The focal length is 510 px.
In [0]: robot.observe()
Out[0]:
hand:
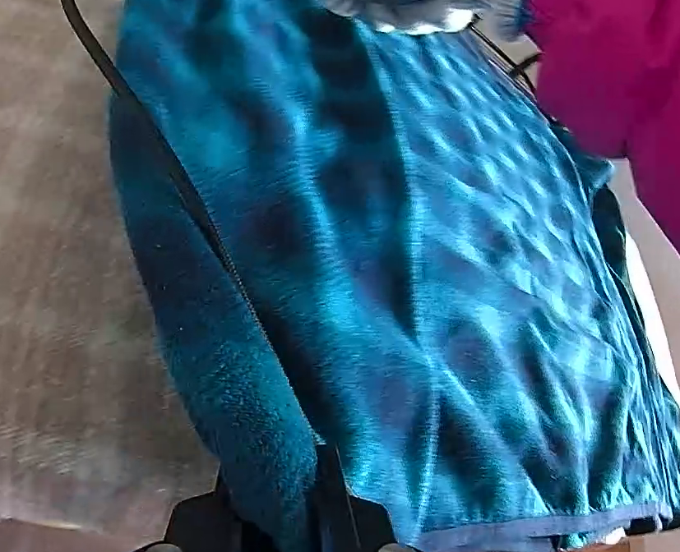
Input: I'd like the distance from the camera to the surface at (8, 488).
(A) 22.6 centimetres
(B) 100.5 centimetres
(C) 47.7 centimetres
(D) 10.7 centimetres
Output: (D) 10.7 centimetres
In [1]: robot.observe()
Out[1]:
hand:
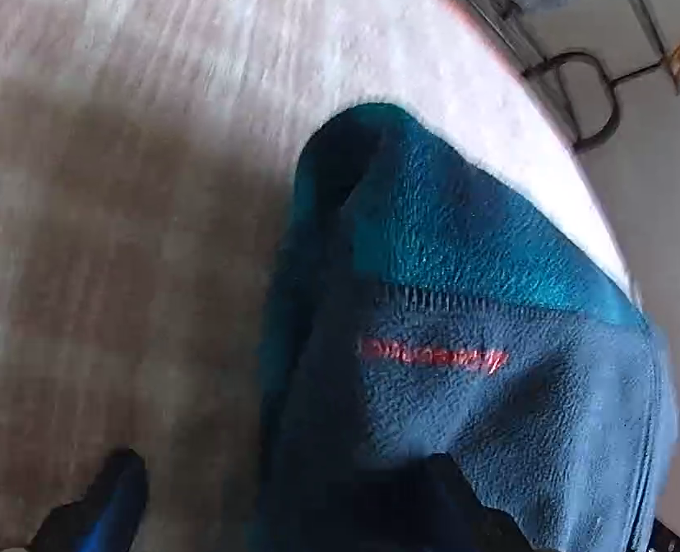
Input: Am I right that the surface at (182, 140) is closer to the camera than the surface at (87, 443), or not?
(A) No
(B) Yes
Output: (A) No
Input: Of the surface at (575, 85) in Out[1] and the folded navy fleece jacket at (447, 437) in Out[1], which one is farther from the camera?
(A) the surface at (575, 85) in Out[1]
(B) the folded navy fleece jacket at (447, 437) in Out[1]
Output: (A) the surface at (575, 85) in Out[1]
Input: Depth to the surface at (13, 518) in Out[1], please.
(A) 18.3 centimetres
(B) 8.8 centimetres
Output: (B) 8.8 centimetres
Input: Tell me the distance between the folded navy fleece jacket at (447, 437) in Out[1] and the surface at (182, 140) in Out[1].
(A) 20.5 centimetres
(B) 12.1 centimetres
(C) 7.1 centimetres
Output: (B) 12.1 centimetres
